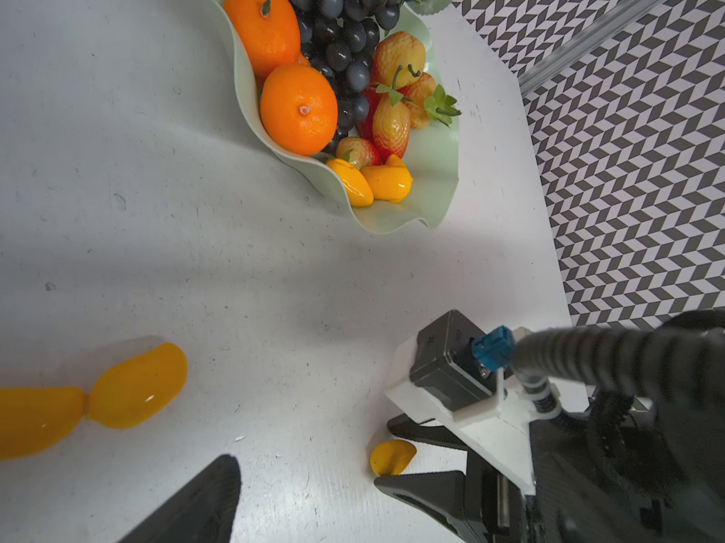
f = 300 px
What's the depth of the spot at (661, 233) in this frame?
581 millimeters
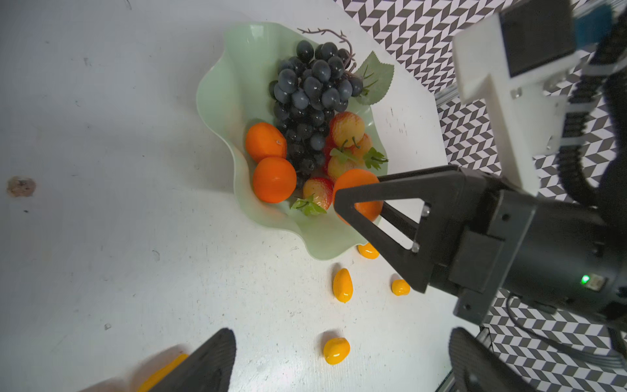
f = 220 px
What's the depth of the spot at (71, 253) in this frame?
139 millimeters
